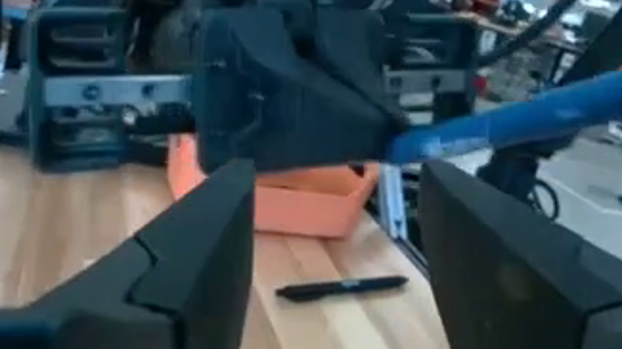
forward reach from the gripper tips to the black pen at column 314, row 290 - 32.2 centimeters.
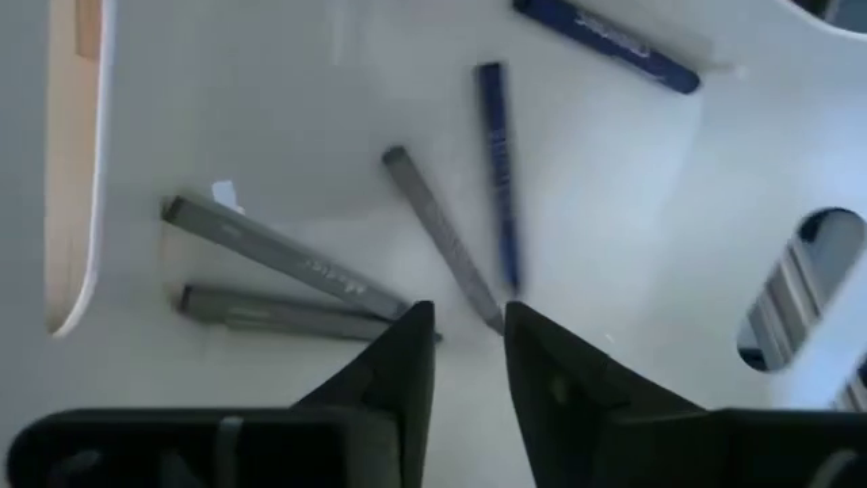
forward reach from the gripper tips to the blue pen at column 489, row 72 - 4.5 centimeters.
